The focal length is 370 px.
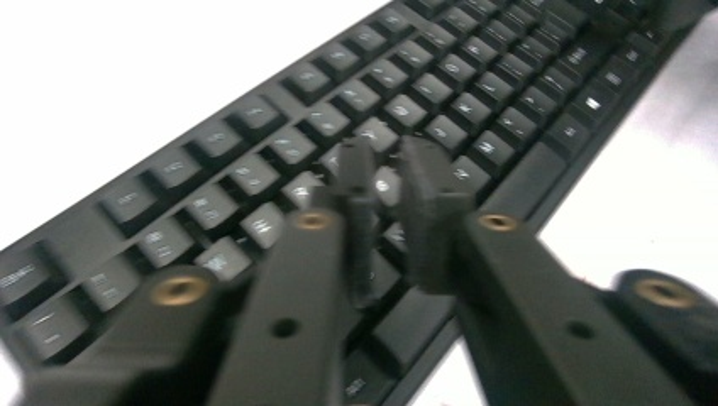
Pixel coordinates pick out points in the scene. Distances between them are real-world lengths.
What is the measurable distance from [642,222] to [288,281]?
0.178m

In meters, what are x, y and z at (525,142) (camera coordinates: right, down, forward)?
(0.073, -0.026, 0.160)

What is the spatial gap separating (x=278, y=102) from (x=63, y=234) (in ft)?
0.298

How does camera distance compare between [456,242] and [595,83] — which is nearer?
[456,242]

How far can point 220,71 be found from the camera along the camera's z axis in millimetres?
185

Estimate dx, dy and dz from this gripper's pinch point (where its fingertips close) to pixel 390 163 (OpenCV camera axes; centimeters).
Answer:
(0.8, -1.1, 4.0)

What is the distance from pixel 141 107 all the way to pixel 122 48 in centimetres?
4.2

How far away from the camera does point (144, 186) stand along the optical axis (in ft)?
0.430

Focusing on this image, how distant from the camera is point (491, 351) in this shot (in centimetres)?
6.4

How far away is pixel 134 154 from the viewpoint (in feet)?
0.517

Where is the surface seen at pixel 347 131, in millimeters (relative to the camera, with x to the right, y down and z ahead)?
(-5, -30, 152)

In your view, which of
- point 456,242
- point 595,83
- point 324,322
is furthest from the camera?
point 595,83

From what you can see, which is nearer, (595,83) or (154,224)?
(154,224)

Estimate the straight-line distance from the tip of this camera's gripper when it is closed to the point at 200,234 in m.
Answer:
0.064

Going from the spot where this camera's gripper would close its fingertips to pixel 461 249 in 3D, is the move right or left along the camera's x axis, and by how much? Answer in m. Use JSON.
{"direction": "right", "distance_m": 0.017}

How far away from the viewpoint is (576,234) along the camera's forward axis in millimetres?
163

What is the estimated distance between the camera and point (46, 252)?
120 millimetres

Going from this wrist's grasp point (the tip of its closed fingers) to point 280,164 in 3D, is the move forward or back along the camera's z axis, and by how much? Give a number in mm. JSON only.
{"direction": "forward", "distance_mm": 34}

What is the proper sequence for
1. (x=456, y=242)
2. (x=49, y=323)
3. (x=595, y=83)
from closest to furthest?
(x=456, y=242)
(x=49, y=323)
(x=595, y=83)

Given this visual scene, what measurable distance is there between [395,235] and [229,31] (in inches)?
5.90

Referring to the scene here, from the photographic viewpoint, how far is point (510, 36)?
0.185m

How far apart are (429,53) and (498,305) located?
5.59 inches

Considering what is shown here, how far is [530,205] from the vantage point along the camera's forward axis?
0.481 ft

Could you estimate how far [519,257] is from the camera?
0.067m

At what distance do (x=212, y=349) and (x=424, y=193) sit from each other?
52mm

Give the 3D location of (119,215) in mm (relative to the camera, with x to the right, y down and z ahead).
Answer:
(-82, 4, 125)

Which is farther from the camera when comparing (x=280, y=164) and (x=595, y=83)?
(x=595, y=83)
